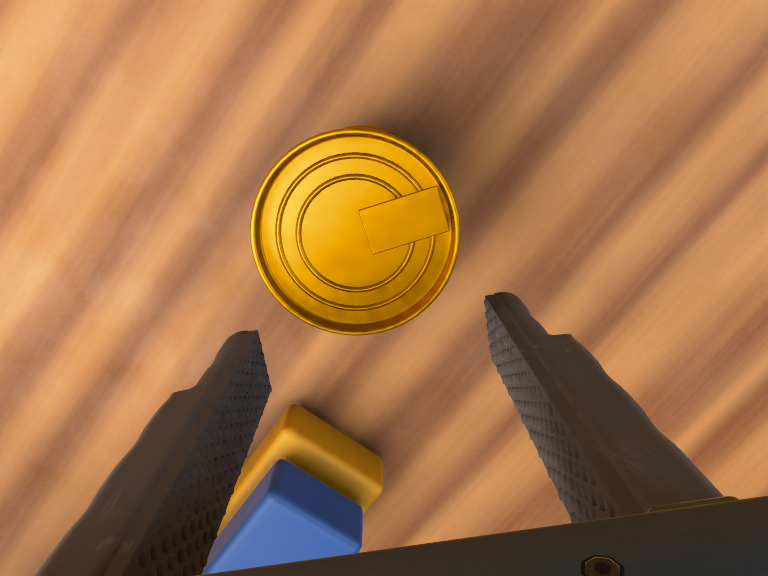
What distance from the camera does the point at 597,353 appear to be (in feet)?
0.985

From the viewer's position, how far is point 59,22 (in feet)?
0.831

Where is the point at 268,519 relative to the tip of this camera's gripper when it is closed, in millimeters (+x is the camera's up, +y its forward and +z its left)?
(-80, 42, 47)

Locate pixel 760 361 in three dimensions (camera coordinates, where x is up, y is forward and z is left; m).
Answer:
(-0.038, 0.303, -0.196)

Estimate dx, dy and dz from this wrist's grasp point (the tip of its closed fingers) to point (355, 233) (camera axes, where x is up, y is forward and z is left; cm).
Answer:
(3.6, -3.4, 0.6)

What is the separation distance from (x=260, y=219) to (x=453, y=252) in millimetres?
58

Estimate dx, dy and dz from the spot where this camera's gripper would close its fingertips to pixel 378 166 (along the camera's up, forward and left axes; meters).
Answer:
(0.055, -0.039, -0.001)

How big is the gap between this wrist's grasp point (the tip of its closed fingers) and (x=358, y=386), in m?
0.101

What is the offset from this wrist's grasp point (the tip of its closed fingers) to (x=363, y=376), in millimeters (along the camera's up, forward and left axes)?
(-26, 94, 8)

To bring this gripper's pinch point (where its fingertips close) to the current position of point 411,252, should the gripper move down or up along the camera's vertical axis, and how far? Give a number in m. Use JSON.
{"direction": "up", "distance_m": 0.030}

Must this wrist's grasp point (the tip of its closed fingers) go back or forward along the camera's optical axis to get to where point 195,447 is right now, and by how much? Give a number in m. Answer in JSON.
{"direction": "back", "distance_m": 0.075}

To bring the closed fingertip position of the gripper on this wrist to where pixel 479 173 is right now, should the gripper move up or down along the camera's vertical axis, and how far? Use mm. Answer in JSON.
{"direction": "up", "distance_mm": 74}

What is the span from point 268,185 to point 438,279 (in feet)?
0.189

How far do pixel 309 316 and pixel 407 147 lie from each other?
0.058m

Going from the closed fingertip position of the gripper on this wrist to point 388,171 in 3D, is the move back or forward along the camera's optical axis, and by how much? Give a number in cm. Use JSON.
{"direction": "back", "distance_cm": 3.9}

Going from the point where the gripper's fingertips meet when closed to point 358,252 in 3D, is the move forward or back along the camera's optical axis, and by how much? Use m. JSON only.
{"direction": "back", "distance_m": 0.032}

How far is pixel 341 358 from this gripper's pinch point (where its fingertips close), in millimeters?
95

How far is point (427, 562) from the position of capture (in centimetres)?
7.1

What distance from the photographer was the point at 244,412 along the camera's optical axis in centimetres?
17.2

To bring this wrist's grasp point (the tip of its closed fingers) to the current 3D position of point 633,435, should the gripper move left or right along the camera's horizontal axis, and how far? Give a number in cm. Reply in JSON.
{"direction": "right", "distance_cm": 5.0}
